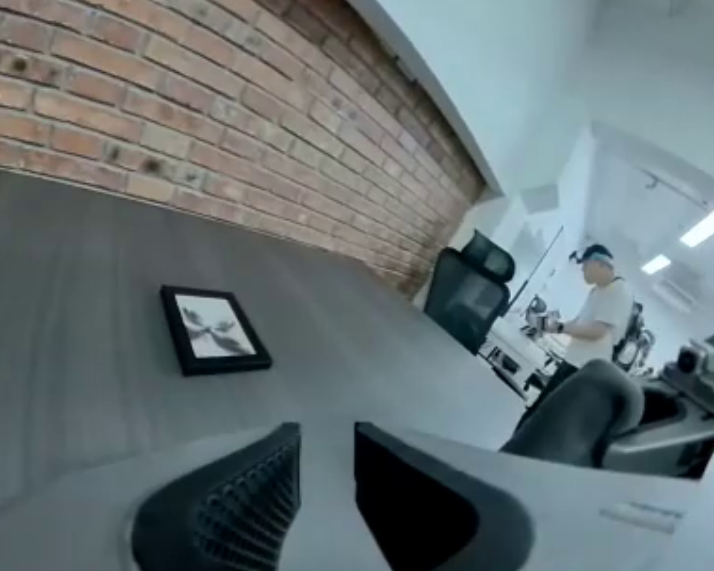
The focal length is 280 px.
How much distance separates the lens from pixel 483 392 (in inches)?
26.44

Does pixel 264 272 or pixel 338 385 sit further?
pixel 264 272

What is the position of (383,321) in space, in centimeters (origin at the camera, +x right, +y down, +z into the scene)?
(6.9, 9.4, 74.1)

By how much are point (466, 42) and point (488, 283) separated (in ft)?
3.694

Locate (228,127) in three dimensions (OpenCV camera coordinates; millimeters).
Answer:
(-310, -391, 606)

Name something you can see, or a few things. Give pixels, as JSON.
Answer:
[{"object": "person", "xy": [598, 308]}]

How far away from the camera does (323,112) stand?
74.2 centimetres

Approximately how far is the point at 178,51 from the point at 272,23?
0.766ft

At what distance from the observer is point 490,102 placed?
965mm

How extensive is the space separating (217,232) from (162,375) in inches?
19.00

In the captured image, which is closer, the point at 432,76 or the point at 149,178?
the point at 149,178

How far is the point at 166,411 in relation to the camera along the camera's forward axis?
0.740ft

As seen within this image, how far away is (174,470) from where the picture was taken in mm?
61

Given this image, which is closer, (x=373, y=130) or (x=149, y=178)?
(x=149, y=178)

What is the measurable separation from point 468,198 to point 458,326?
0.728m

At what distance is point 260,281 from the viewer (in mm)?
563

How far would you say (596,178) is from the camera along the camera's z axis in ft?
10.112

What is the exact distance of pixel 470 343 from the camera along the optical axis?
1473 millimetres
